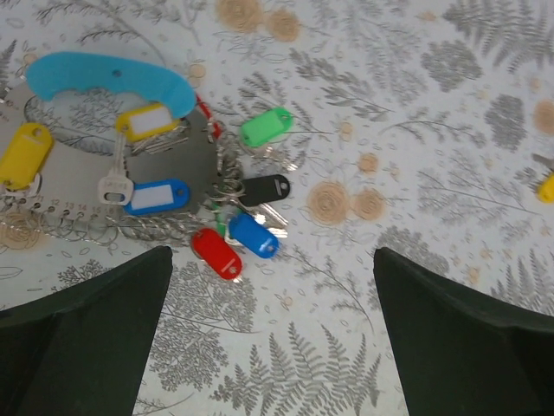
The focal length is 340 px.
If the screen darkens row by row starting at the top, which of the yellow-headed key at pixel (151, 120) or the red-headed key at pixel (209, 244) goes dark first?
the yellow-headed key
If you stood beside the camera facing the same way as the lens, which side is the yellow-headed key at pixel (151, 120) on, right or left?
left
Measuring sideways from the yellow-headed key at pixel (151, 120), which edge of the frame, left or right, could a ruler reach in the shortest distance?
left
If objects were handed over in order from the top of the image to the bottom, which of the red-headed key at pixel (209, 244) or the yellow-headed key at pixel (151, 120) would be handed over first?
the yellow-headed key
